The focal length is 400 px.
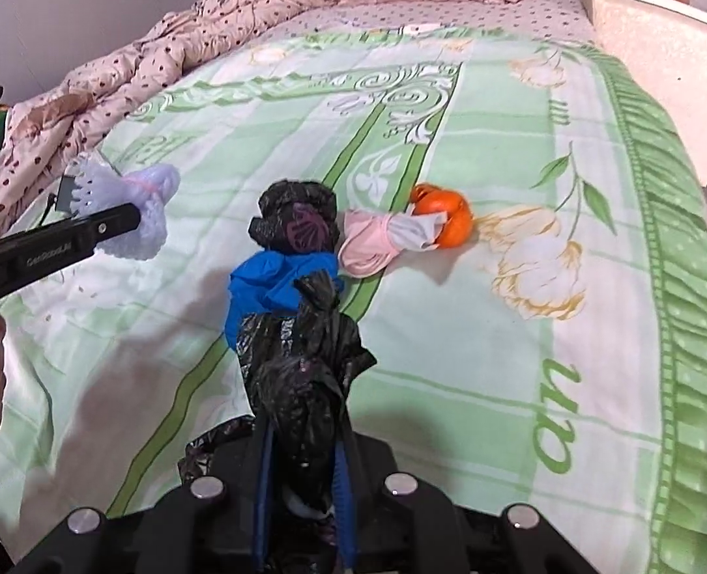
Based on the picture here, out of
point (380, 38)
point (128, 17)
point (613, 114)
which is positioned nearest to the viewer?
point (613, 114)

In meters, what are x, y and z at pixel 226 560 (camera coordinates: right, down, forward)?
(-0.022, 0.050, 0.058)

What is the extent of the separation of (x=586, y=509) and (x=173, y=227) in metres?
0.454

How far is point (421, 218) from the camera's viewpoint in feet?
0.913

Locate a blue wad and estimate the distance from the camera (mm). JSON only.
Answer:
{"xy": [273, 282], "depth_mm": 273}

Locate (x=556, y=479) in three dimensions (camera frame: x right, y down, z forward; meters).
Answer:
(0.106, 0.093, 0.166)

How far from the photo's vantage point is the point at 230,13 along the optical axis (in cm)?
136.7

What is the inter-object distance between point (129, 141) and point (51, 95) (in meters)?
0.612

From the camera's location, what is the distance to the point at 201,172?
490 mm

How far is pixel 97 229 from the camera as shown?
19.6 centimetres

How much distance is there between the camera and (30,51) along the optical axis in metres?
1.103

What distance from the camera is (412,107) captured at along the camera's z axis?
0.476m

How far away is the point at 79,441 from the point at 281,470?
243 millimetres

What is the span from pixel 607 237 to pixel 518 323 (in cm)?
11.3

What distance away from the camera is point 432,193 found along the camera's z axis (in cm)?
30.3

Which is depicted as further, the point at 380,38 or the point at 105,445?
the point at 380,38

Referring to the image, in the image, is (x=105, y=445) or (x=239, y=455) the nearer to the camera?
(x=239, y=455)

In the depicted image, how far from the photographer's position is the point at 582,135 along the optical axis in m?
0.350

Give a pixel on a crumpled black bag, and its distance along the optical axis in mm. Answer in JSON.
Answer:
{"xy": [299, 370], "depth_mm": 113}
